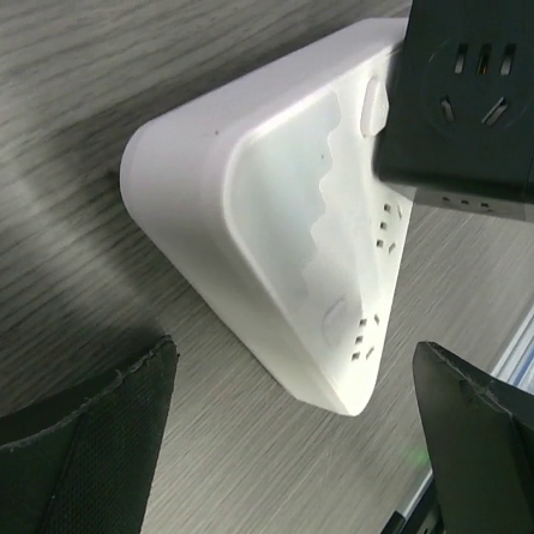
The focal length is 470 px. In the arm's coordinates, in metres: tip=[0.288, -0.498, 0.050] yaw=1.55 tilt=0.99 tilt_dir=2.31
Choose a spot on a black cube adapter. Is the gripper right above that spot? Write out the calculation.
Black cube adapter: pixel (508, 95)
Spot straight below the gripper: (297, 348)
Error right in the image ≈ 0.035 m
Error up in the image ≈ 0.075 m
Image right, in the arm's axes = (cos(yaw), sin(yaw)) = (cos(1.55), sin(1.55)) = (0.021, 1.000)
Image up, in the arm's axes = (-sin(yaw), cos(yaw)) = (-1.000, 0.021)
Move = error right × image right + error up × image up = 0.035 × (0.021, 1.000) + 0.075 × (-1.000, 0.021) = (-0.074, 0.037) m
New position = tip + move = (0.288, -0.498) + (-0.074, 0.037) = (0.214, -0.461) m
Distance to move = √((-0.074)² + 0.037²) = 0.083 m
Lined up (within 0.02 m)? 0.083 ≥ 0.02, so no
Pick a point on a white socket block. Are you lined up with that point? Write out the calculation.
White socket block: pixel (250, 183)
Spot straight below the gripper: (297, 348)
Error right in the image ≈ -0.036 m
Error up in the image ≈ 0.052 m
Image right, in the arm's axes = (cos(yaw), sin(yaw)) = (cos(1.55), sin(1.55)) = (0.021, 1.000)
Image up, in the arm's axes = (-sin(yaw), cos(yaw)) = (-1.000, 0.021)
Move = error right × image right + error up × image up = -0.036 × (0.021, 1.000) + 0.052 × (-1.000, 0.021) = (-0.053, -0.035) m
New position = tip + move = (0.288, -0.498) + (-0.053, -0.035) = (0.235, -0.533) m
Distance to move = √((-0.053)² + (-0.035)²) = 0.064 m
Lined up (within 0.02 m)? 0.064 ≥ 0.02, so no
